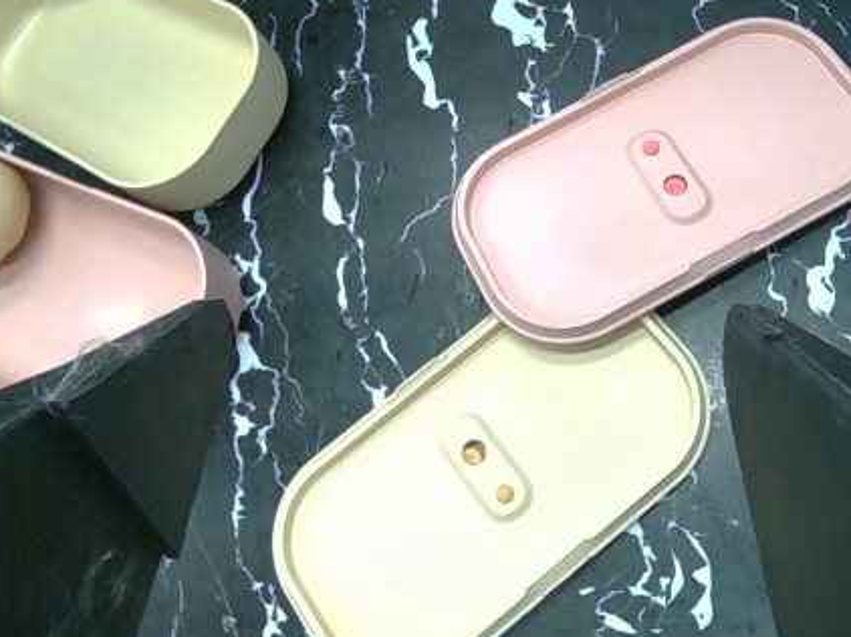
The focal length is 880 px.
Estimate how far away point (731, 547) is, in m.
0.336
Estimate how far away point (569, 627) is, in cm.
33.8
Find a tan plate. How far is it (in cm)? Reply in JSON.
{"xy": [535, 440], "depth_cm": 35.9}
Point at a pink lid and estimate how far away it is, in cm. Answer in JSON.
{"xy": [718, 148], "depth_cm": 38.4}
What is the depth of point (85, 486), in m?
0.098
